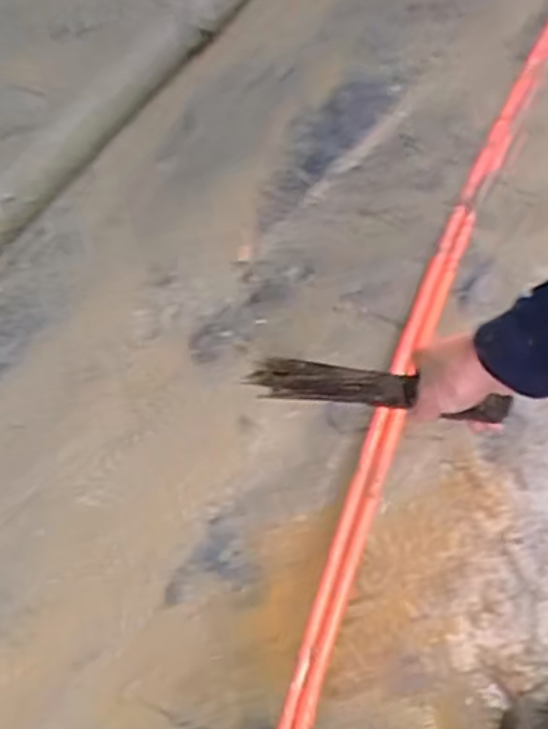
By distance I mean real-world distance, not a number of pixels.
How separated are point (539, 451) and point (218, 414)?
1.792 feet

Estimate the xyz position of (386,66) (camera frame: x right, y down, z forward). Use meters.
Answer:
(0.237, -0.621, 1.759)

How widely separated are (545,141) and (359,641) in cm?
97.7

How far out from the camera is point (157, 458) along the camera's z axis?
1.448 meters

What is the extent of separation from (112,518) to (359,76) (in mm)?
1005

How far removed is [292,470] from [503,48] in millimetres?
1035

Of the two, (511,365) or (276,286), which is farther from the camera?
(276,286)

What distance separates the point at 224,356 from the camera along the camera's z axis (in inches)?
59.70

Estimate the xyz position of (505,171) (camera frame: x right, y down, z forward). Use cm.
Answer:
(43.1, -36.0, 154.0)

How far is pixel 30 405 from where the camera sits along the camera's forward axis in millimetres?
1497

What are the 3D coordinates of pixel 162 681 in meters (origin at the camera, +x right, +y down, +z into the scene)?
(-0.165, 0.479, 1.275)

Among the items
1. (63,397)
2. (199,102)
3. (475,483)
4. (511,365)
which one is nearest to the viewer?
(511,365)

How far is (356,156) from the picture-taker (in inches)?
65.31

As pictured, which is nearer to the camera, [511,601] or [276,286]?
[511,601]

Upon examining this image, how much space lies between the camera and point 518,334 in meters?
0.557

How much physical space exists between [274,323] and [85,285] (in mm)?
359

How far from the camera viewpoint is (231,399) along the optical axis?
1.463 meters

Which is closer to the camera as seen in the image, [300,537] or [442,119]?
[300,537]

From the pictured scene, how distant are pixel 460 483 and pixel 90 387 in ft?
2.152

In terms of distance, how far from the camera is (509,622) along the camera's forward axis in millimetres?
1241

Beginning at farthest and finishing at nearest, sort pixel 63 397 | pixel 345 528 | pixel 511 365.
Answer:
1. pixel 63 397
2. pixel 345 528
3. pixel 511 365

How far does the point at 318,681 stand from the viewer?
43.33 inches

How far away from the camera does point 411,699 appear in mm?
1215
